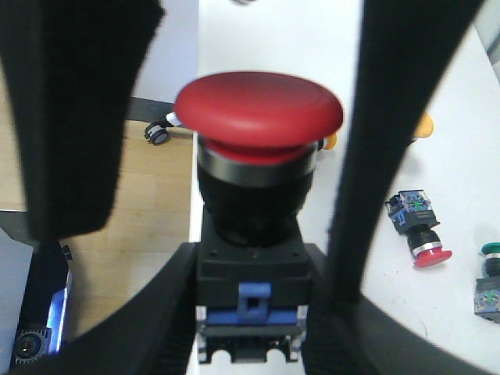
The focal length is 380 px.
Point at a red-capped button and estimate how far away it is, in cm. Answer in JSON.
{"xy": [248, 109], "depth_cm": 8.1}
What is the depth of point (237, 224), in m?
0.098
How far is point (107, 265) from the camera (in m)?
1.052
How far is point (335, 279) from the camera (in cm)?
8.1
